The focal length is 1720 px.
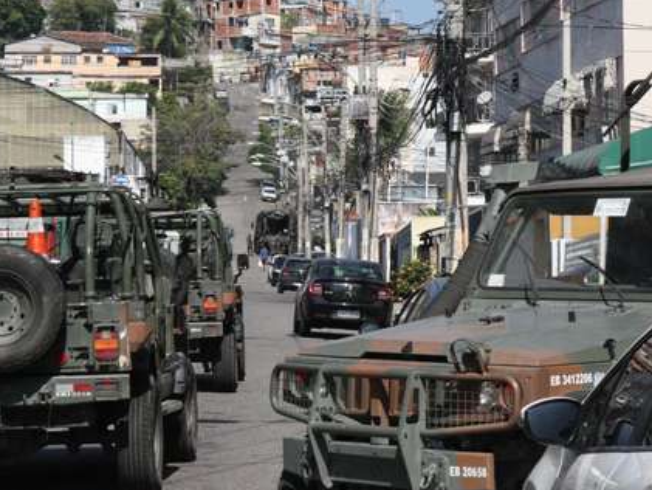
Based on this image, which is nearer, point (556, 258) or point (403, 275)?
point (556, 258)

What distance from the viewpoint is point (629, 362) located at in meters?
5.91

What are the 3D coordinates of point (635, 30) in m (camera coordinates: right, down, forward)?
(6.96, -4.82, 39.07)

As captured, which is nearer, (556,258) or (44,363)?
(556,258)

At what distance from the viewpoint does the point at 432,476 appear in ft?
25.7

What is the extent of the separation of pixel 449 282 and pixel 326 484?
216cm

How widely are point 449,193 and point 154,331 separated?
837 inches

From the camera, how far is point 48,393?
40.1ft

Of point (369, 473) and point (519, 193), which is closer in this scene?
point (369, 473)

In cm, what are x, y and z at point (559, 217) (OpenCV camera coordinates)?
(133, -15, 983)

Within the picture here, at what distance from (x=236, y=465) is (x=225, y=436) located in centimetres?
260

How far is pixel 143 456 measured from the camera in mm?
12376

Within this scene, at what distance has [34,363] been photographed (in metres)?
12.1

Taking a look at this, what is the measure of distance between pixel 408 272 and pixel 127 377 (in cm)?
3762

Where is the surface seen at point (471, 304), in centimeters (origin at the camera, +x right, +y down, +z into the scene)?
(82, 34, 975)

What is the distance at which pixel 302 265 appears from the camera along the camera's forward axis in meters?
63.4

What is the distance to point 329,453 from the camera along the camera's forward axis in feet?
27.3

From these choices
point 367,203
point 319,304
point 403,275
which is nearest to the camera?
point 319,304

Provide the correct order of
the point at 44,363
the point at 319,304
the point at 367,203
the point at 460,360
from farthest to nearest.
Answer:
the point at 367,203 → the point at 319,304 → the point at 44,363 → the point at 460,360

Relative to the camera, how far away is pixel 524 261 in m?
9.78

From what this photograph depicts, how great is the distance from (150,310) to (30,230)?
1.45m

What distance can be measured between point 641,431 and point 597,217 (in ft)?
14.4

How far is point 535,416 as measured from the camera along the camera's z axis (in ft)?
19.7
